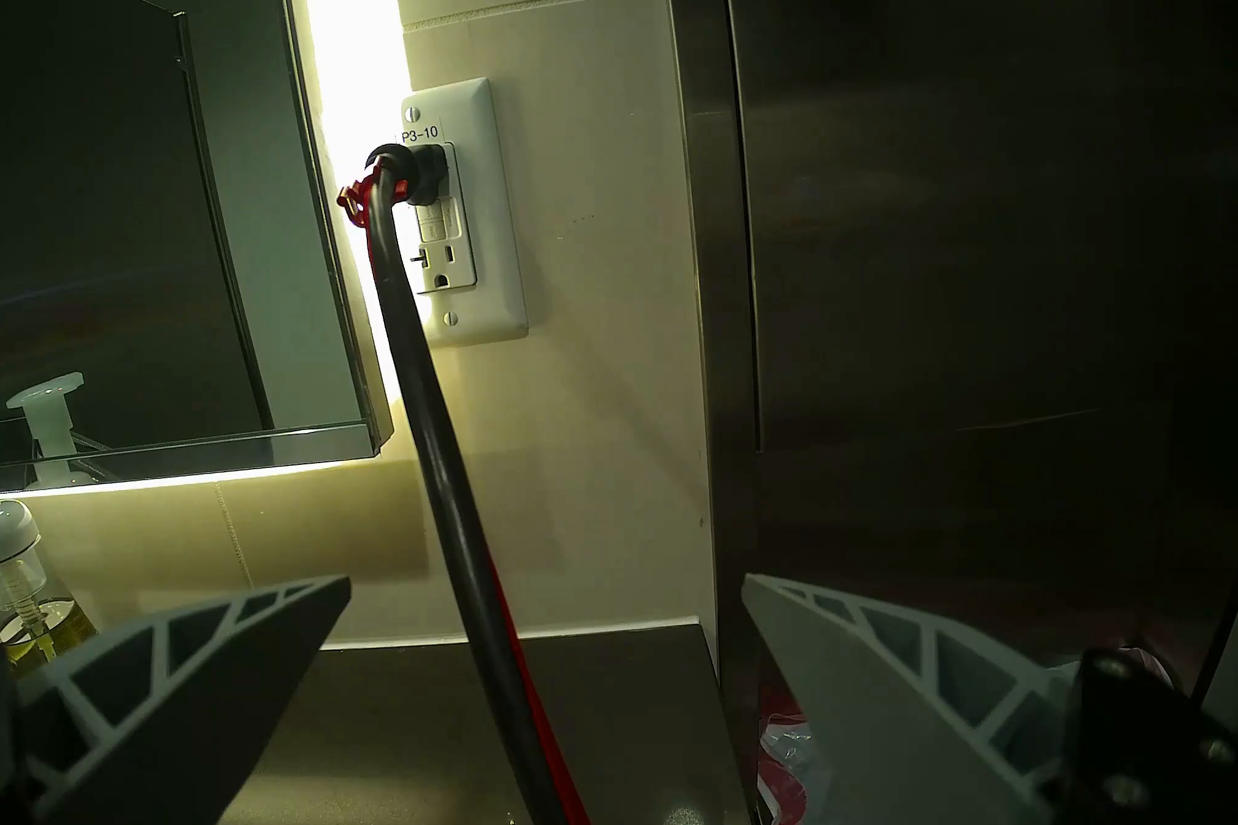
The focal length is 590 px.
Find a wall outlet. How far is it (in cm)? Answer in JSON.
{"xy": [467, 219], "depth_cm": 27.9}
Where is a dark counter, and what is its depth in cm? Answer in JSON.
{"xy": [407, 788], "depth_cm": 26.7}
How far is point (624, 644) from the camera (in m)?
0.339
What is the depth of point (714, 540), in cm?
32.6
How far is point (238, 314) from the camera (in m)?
0.251
